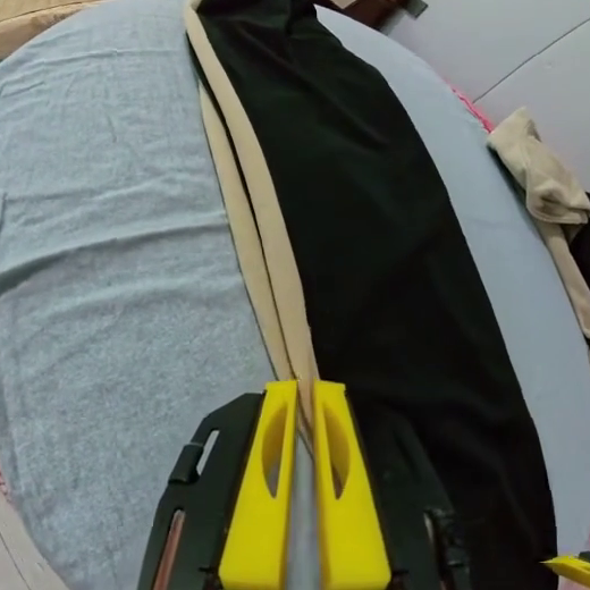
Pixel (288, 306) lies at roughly 0.20 m from the camera.
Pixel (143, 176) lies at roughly 0.22 m from the camera.
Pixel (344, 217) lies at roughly 0.27 m from the camera.
